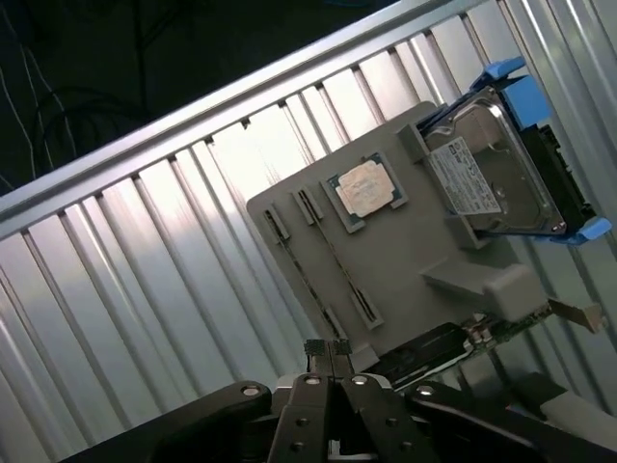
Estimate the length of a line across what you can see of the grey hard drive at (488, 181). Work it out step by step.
Actual size ≈ 9.9 cm
Opposite edges: (452, 111), (516, 233)
Apparent size = √((516 − 452)² + (233 − 111)²) = 138 px
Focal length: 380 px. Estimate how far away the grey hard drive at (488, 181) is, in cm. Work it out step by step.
Distance from the camera = focal length × actual size / apparent size = 380 × 9.9 / 138 = 27.3 cm
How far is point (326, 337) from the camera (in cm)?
35.3
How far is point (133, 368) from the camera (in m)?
0.369
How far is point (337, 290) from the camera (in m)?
0.362
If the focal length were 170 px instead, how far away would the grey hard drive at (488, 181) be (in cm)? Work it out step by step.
Distance from the camera = focal length × actual size / apparent size = 170 × 9.9 / 138 = 12.2 cm
